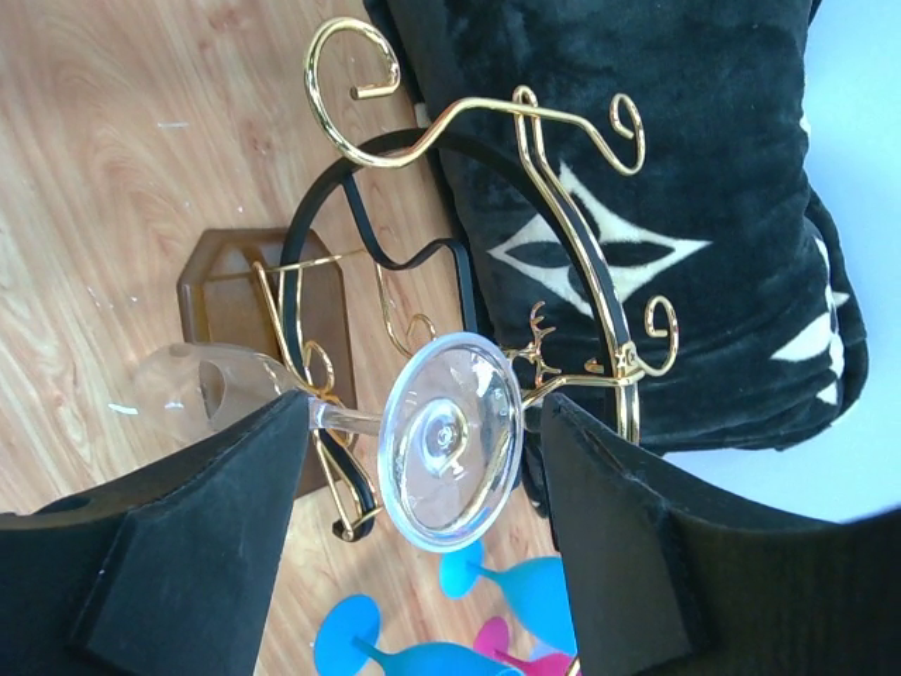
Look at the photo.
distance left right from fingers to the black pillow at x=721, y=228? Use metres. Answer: 0.224 right
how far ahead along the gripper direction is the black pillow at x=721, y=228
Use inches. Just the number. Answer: 10.3
